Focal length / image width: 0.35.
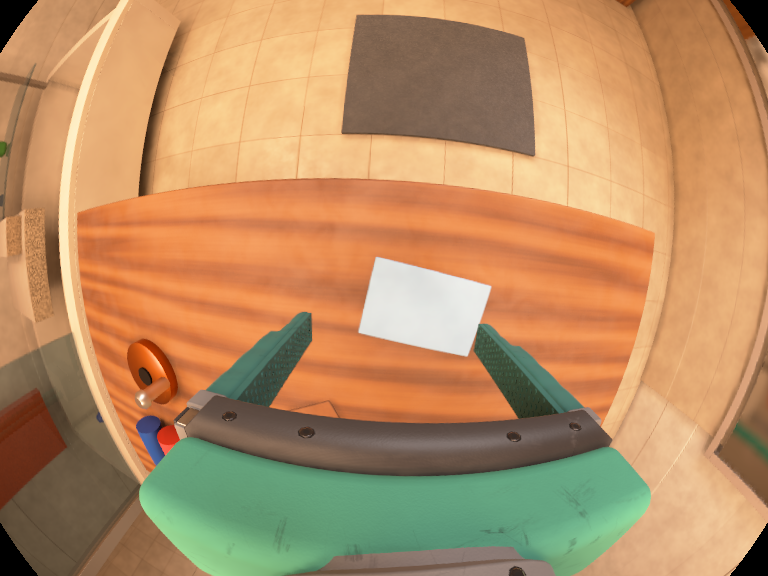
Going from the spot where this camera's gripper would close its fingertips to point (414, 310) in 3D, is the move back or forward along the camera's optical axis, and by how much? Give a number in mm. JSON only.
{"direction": "forward", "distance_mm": 61}

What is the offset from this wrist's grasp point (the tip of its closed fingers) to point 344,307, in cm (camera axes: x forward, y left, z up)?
(6.5, 4.8, 1.5)

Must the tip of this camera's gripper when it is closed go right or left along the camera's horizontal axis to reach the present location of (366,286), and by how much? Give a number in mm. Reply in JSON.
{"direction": "left", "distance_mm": 26}

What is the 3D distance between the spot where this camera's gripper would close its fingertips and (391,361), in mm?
88

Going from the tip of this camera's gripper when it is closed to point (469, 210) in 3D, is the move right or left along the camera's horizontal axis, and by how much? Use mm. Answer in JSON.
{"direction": "right", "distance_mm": 74}

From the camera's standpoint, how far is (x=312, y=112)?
95.1 centimetres

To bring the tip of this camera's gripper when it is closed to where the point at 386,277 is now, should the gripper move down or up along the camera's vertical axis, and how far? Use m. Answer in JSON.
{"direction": "up", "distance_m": 0.045}

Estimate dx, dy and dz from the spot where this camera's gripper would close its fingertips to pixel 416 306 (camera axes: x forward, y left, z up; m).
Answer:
(0.060, -0.023, 0.017)

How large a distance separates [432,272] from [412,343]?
76 millimetres

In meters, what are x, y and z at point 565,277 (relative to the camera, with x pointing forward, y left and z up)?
(0.257, -0.203, 0.012)

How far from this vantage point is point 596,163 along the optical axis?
3.088 feet

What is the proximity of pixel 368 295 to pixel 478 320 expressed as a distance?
11.5 cm

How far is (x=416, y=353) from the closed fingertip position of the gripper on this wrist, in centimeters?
8.6

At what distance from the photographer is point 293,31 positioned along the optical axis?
33.22 inches

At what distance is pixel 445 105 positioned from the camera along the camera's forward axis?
911 mm

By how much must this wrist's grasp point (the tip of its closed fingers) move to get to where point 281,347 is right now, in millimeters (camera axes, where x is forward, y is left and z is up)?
(-66, 65, 2)

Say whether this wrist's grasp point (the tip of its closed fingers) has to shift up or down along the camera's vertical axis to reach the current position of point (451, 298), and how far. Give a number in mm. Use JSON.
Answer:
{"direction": "up", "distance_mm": 24}

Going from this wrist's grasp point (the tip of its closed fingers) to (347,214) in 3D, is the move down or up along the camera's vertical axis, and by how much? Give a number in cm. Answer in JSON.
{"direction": "up", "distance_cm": 10.5}

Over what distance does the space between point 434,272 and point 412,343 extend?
0.250ft

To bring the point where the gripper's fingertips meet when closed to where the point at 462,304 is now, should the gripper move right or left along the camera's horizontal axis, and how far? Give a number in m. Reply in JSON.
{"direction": "right", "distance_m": 0.070}
